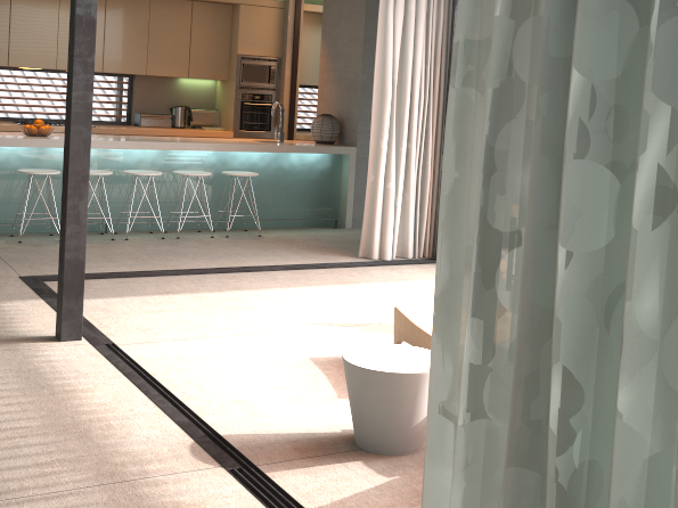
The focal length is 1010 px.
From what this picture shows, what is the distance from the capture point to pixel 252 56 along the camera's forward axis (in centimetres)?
1239

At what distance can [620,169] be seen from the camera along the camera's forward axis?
1797mm

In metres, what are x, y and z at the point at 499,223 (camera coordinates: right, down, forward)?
(0.34, -0.06, 2.14)

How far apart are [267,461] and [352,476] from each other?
379 mm

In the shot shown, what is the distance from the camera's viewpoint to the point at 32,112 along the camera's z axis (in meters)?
12.0

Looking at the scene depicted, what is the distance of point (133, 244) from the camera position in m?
9.37

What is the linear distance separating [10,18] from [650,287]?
35.1 feet

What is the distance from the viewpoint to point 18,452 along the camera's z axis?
431 centimetres

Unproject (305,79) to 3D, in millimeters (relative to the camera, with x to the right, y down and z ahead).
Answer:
(-434, -2282, 13045)

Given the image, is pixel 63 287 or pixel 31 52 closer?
pixel 63 287

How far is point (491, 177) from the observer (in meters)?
2.10

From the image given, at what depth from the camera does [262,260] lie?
8.92 m

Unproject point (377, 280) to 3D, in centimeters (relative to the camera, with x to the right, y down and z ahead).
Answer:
(32, 22, 839)

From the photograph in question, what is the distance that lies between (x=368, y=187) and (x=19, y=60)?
4.66m

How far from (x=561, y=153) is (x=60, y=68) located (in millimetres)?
10489

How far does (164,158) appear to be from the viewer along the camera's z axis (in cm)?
1015

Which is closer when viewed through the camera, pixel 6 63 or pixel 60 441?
pixel 60 441

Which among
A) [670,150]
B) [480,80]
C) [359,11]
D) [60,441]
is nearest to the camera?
[670,150]

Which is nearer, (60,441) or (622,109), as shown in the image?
(622,109)

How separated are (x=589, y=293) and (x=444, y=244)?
46 centimetres

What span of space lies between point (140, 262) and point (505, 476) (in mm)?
6753

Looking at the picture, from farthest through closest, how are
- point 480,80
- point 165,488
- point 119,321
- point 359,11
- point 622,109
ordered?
point 359,11 > point 119,321 > point 165,488 > point 480,80 > point 622,109

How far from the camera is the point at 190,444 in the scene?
448 cm
